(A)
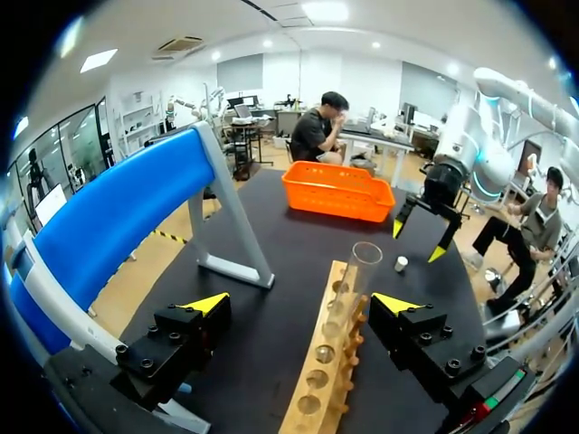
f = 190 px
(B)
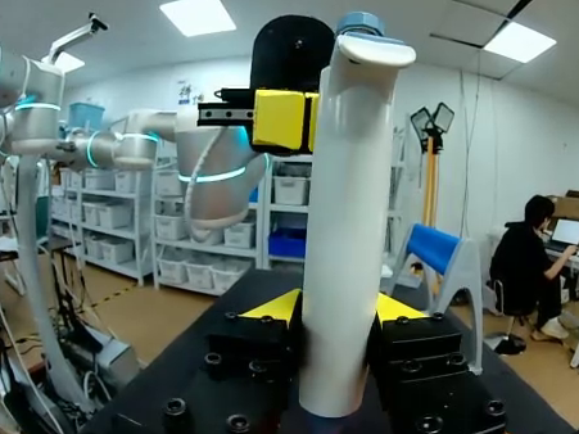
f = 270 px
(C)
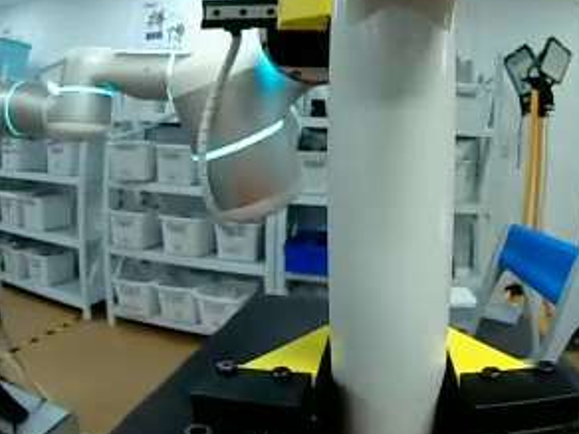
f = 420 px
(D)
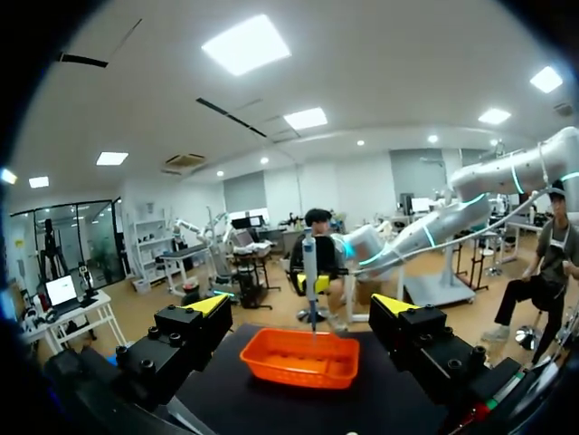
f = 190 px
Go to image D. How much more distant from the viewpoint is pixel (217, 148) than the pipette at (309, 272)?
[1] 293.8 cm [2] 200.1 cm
1
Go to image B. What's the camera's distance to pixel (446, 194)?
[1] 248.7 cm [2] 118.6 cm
1
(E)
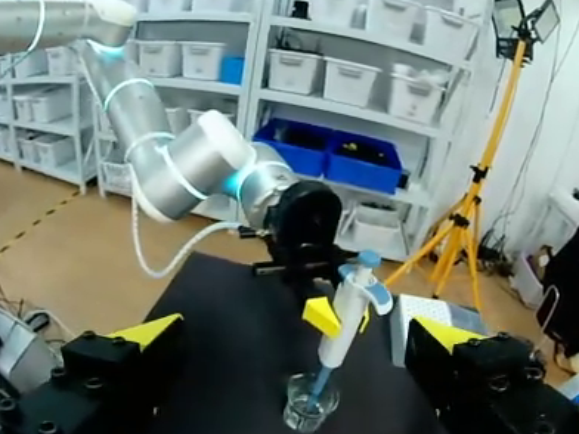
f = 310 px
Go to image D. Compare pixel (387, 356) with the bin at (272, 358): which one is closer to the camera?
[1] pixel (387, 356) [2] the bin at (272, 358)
1
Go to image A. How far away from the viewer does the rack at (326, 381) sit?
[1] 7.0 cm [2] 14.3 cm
2
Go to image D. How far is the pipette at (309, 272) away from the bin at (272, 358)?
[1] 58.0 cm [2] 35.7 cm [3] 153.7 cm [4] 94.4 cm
2
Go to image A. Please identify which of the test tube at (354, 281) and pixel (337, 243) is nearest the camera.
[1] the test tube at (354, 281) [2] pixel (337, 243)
1
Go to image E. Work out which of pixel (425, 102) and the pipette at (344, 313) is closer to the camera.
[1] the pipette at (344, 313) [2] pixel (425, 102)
1
